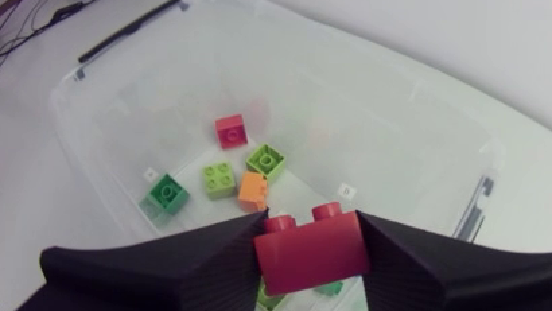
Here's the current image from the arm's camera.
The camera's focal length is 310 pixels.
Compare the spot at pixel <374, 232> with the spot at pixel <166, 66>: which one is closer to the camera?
the spot at pixel <374, 232>
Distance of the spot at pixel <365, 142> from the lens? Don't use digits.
twenty-three centimetres
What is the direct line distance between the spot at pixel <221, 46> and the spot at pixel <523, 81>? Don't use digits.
forty-four centimetres
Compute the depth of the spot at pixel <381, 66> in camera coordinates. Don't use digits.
eighteen centimetres
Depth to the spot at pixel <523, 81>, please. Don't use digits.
thirty-five centimetres
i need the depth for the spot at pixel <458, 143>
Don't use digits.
seventeen centimetres
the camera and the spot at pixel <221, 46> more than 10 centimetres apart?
yes
